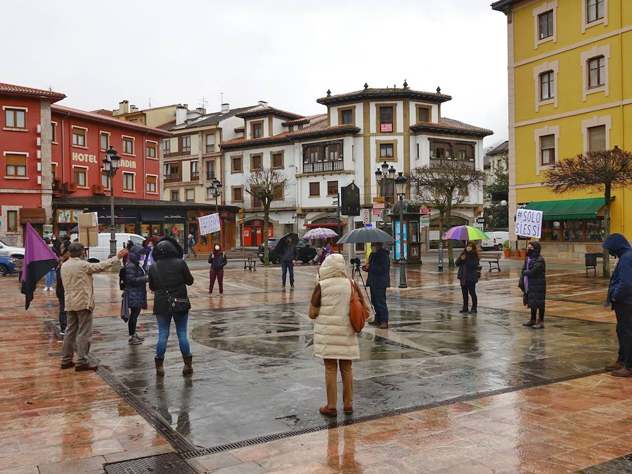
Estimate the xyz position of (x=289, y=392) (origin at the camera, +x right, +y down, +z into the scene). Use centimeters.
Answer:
(-30, 173, 668)

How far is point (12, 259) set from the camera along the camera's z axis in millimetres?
26591

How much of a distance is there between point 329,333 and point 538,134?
30.1 meters

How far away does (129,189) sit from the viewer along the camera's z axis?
43970 mm

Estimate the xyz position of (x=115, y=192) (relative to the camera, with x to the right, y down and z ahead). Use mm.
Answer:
(-14182, -3119, 42653)

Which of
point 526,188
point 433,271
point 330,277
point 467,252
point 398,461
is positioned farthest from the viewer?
point 526,188

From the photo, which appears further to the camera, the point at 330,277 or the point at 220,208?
the point at 220,208

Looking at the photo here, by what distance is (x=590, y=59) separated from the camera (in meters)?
30.0

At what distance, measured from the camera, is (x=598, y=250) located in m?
30.1

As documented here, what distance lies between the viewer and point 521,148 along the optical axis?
3381 cm

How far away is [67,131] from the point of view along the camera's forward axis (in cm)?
3897

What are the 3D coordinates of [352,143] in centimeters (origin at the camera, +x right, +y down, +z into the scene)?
(298, -755, 4862)

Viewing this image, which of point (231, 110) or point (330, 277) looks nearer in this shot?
point (330, 277)

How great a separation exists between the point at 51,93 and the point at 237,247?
72.5ft

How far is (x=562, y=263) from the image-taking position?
29627 mm

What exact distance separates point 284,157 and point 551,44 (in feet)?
83.7

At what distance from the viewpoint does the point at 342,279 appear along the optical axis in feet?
19.6

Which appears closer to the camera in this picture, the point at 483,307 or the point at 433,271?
the point at 483,307

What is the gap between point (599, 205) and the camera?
2937 centimetres

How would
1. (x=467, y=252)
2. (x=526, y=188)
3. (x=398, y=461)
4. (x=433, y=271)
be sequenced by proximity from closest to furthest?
(x=398, y=461) < (x=467, y=252) < (x=433, y=271) < (x=526, y=188)

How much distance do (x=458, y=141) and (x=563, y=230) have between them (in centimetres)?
1975

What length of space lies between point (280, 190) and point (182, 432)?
150 feet

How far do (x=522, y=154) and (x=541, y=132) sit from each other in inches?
67.6
